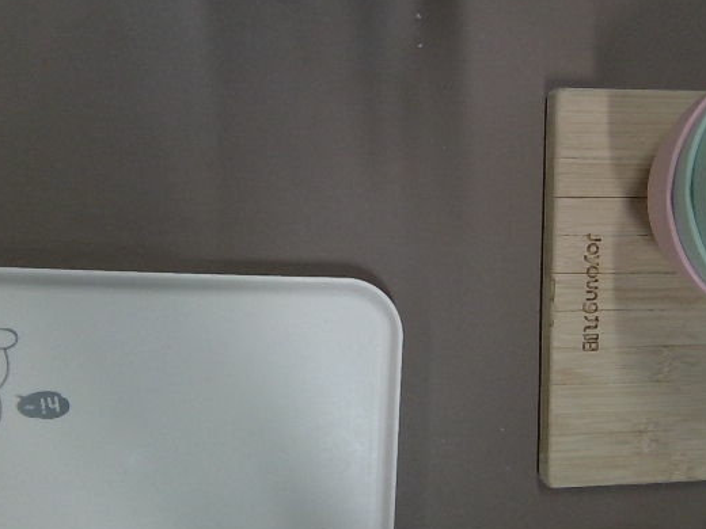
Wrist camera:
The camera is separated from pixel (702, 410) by 382mm.
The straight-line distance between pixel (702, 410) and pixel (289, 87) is 314mm.
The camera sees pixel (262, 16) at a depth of 351mm.
